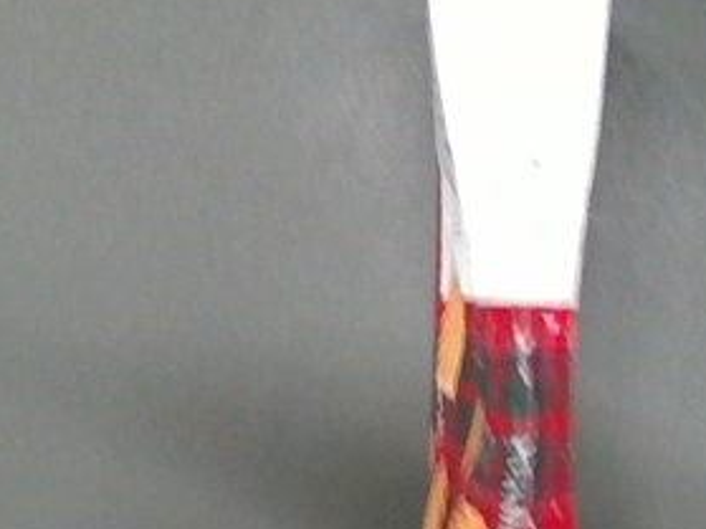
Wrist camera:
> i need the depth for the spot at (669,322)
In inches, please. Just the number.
11.7
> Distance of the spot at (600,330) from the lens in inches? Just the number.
11.9
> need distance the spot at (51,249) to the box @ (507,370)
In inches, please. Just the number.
7.6
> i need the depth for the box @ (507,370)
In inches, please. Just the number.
7.9
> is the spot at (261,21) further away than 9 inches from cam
yes
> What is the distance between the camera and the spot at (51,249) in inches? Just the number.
13.3
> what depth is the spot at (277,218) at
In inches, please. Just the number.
12.7
